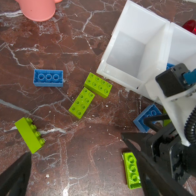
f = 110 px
Input: By how much, and which way, is the green brick near [30, 134] off to the side of the gripper? A rough figure will do.
Output: left by 4 inches
Input: how much do we translate the arm in the plane normal to the approach direction to target the containers near [140, 25]
A rough figure will do.
Output: right by 6 inches and up by 4 inches
Input: Can you tell how far the containers near [140, 25] is from the camera? A rough figure will do.
Output: 12 inches
Input: How far ahead along the tool axis is the green brick near [30, 134] from the TCP? A rough figure will do.
Output: 4 inches
